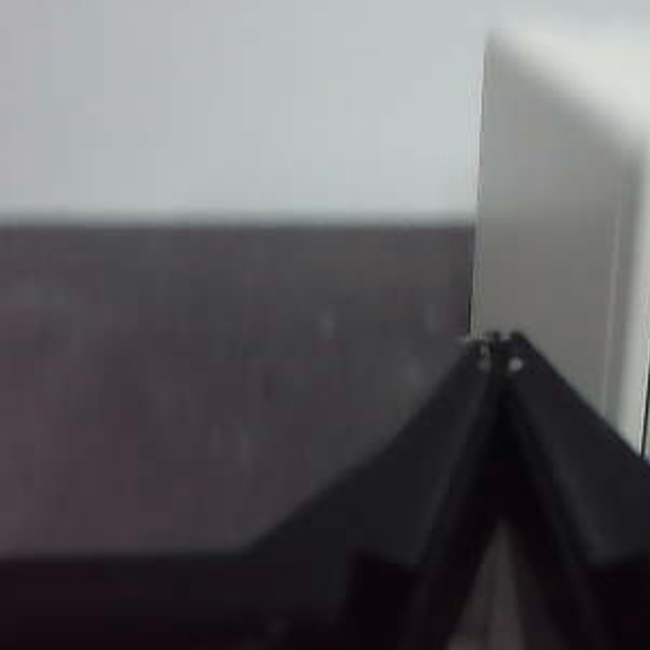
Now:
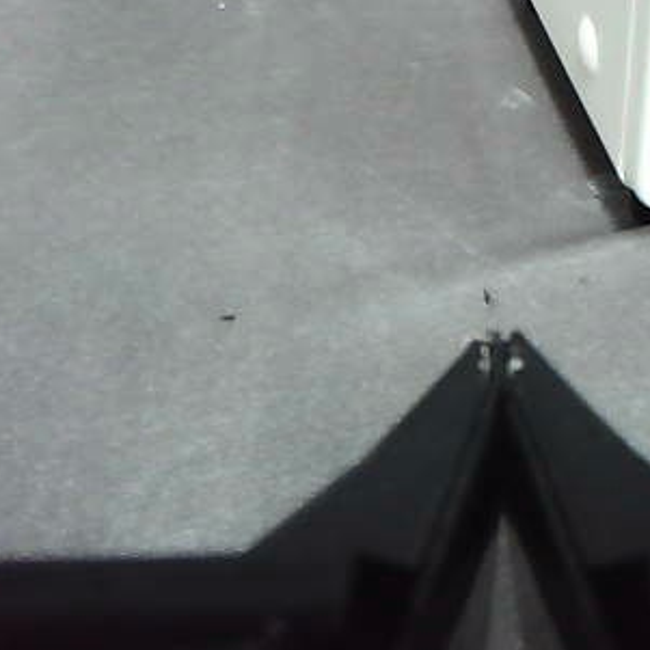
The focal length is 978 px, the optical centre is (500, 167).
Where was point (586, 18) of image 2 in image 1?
hidden
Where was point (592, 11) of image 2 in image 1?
hidden
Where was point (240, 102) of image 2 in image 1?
hidden
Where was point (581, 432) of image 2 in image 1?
on the gripper
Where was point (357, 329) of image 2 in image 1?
out of view
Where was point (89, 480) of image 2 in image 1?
out of view
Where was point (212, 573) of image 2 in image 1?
on the gripper
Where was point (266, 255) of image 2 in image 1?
out of view
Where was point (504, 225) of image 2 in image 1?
out of view
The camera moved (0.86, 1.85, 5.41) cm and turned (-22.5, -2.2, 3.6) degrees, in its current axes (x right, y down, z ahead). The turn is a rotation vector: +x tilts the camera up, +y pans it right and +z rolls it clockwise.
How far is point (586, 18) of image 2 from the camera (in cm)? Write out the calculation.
Same point in image 1: hidden, so can't triangulate
Depth by eye ≈ 28.8 cm
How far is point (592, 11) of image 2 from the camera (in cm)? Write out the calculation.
Same point in image 1: hidden, so can't triangulate
Depth by eye ≈ 28.1 cm
